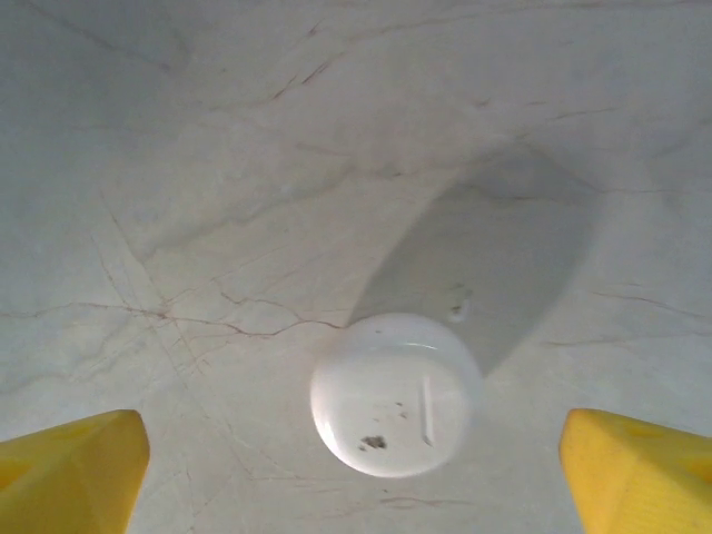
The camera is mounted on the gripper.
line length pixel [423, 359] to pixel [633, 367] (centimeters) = 8.1
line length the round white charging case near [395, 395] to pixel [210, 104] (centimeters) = 9.2
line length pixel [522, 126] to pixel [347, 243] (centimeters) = 6.0
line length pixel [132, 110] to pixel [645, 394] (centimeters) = 18.3
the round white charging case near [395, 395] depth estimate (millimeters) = 117
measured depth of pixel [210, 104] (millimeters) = 115
